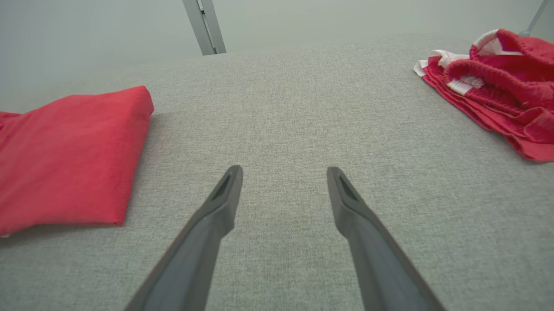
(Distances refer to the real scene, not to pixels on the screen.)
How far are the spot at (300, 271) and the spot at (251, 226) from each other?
4.2 cm
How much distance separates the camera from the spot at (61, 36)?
62.7 cm
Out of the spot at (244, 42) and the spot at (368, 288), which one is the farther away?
the spot at (244, 42)
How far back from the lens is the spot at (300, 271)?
12.4 cm
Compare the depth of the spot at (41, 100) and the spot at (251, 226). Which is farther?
the spot at (41, 100)
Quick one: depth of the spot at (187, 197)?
16.3 cm
